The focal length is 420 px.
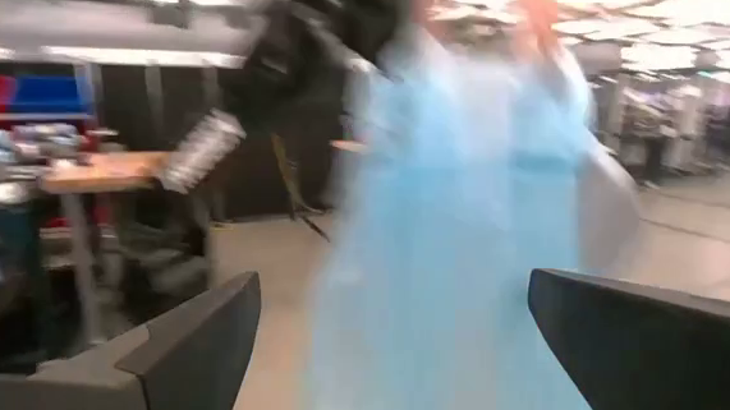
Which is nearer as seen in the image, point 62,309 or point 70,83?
point 62,309

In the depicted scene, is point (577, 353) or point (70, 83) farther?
point (70, 83)

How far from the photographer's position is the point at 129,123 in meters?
3.981

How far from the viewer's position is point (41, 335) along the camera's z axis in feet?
6.588

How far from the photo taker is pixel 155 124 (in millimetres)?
4092

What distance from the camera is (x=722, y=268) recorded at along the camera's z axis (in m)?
3.261

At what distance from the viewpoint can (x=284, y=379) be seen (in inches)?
79.87

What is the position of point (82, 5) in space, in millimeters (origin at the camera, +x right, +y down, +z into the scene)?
(-2815, -1984, 4053)

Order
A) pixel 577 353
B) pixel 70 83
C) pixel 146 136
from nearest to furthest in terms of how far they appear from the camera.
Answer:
pixel 577 353 < pixel 70 83 < pixel 146 136

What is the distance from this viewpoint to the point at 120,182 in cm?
200.3

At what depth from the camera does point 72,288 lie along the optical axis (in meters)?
2.599

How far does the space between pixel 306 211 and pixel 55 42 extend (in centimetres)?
303.0

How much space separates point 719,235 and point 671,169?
1.737 meters

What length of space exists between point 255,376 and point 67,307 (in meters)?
1.360

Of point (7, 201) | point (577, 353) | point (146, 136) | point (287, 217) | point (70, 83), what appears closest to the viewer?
point (577, 353)

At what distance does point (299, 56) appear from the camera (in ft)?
0.822

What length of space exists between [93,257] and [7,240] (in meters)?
0.406

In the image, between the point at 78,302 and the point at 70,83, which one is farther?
the point at 70,83

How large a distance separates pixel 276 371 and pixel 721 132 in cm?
602.7

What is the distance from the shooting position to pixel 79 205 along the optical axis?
6.535 ft

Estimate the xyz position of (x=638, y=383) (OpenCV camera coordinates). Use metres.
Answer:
(0.050, 0.033, 0.076)

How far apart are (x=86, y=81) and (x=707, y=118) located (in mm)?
6871

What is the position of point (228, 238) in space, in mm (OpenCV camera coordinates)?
(-1393, 340, 4161)
